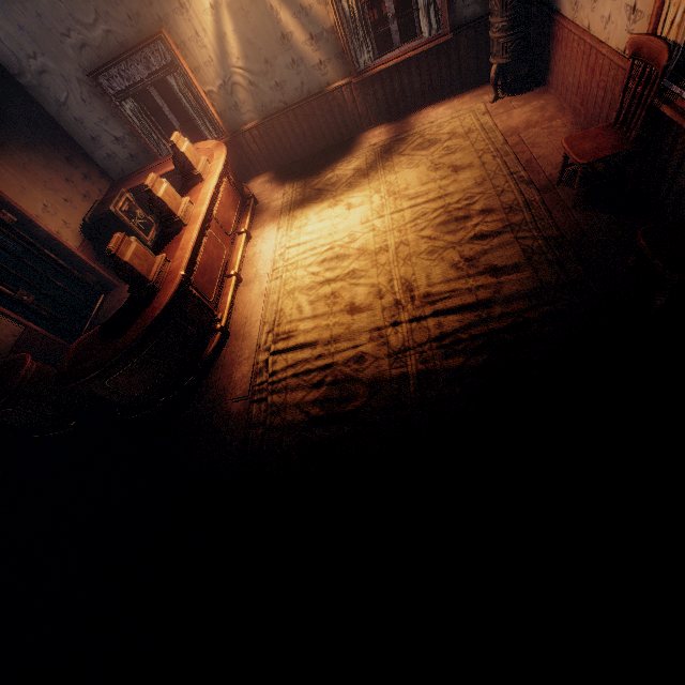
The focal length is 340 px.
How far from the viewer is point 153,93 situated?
5824 millimetres

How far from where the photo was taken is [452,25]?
516cm

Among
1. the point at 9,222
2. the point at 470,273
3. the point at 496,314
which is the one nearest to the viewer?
the point at 496,314

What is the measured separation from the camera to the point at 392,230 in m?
4.44

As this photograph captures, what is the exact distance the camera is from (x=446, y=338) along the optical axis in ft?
10.8

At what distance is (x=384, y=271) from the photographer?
4.09 meters

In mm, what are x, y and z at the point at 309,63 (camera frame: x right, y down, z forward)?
(-526, -4490, 5516)

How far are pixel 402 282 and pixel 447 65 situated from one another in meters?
4.24

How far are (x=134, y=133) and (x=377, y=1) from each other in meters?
4.95

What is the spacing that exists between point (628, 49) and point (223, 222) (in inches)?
191

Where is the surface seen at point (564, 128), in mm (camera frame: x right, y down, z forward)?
(2827, -2718, 4359)

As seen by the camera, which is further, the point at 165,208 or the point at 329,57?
the point at 329,57

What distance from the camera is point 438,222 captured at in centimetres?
421

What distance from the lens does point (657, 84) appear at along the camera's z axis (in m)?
2.73

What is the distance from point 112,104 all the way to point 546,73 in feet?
22.7

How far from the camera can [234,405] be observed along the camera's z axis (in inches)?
152

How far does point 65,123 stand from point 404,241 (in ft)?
21.8

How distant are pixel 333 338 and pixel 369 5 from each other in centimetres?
646

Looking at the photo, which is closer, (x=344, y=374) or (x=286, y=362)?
(x=344, y=374)

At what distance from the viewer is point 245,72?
18.4 feet

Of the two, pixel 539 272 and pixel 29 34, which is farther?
pixel 29 34

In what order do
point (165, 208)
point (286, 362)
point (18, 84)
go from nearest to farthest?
point (286, 362)
point (165, 208)
point (18, 84)

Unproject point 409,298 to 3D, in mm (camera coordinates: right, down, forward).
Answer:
(729, -484, 3730)
